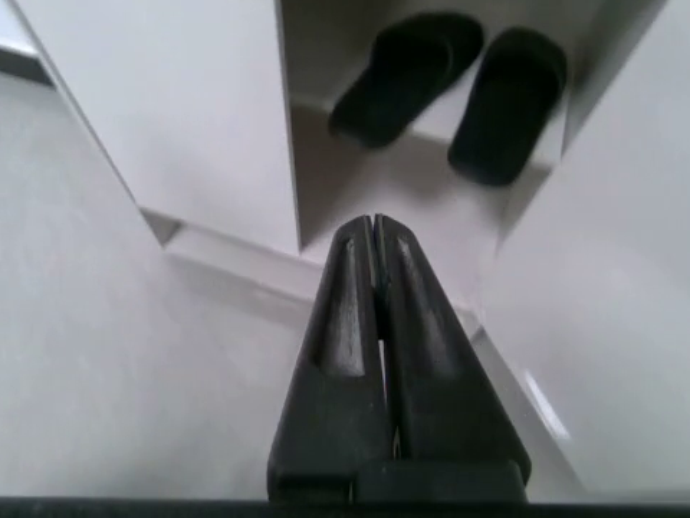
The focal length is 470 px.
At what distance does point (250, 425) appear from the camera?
77.3cm

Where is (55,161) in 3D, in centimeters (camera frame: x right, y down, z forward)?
(-60.9, -20.4, 97.9)

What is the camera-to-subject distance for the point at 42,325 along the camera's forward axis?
0.834 metres

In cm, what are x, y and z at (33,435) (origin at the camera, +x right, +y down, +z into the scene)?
(-51.3, 29.1, 76.7)

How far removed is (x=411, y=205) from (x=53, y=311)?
0.663 metres

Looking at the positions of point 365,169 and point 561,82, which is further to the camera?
point 365,169

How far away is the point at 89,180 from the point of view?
957 millimetres

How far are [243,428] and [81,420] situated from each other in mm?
274

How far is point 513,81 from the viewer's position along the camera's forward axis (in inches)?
18.91

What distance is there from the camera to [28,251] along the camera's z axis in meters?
0.887

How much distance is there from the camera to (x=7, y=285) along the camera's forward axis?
86.4 centimetres

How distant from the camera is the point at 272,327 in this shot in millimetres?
810

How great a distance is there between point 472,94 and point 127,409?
0.716m

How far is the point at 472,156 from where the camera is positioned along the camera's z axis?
0.451 metres

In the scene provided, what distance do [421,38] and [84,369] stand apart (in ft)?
2.461

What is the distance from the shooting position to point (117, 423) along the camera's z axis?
2.543 ft

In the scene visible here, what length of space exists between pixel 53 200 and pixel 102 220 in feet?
0.407

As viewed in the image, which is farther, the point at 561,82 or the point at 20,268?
the point at 20,268

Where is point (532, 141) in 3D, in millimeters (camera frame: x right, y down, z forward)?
(181, -113, 455)

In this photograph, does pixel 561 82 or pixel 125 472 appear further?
pixel 125 472

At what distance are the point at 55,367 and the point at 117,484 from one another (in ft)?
0.762
